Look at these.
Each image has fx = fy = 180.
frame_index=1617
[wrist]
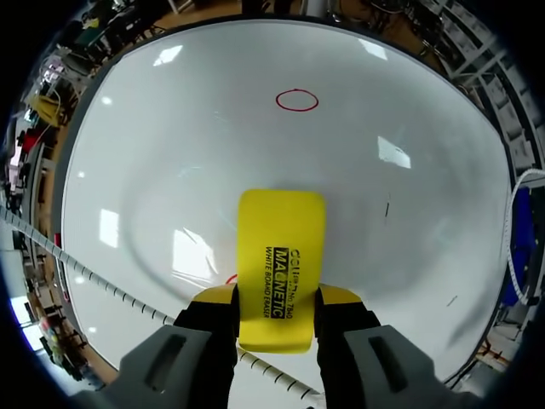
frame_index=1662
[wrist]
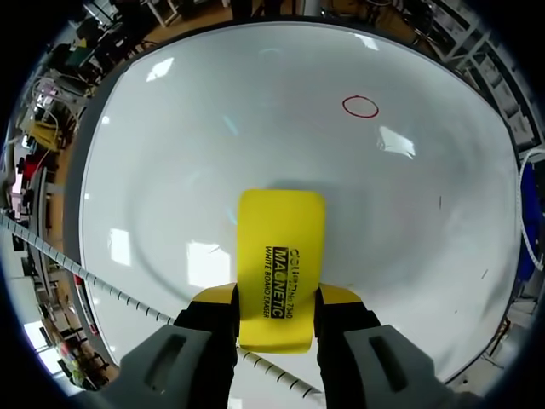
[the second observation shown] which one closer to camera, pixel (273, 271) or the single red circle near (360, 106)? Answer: Pixel (273, 271), it seems.
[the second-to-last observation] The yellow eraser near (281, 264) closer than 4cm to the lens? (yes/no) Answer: No
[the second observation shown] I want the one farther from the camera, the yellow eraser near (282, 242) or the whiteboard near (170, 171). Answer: It would be the whiteboard.
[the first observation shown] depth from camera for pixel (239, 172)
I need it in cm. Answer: Roughly 13cm from the viewpoint.
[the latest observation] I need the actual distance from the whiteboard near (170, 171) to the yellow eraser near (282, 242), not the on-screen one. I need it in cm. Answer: Just about 12cm.
